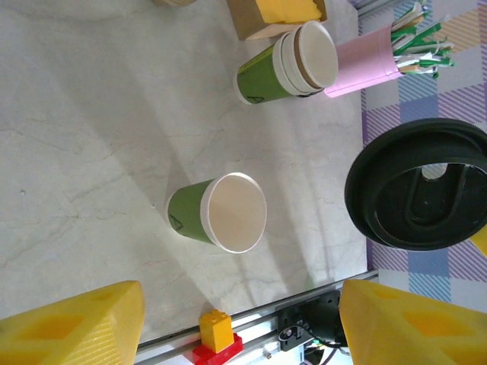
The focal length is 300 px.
If the image were rotated by 180 degrees, would the cup lie to the right or left of the black lid? Answer: right
Which fits the blank to make this false, farther from or closer to: 'the black lid is ___ the camera than the cup'? Answer: farther from
Suppose the image were accidentally flipped horizontally. Would the black lid then show up to the right or left of the cup? Answer: left
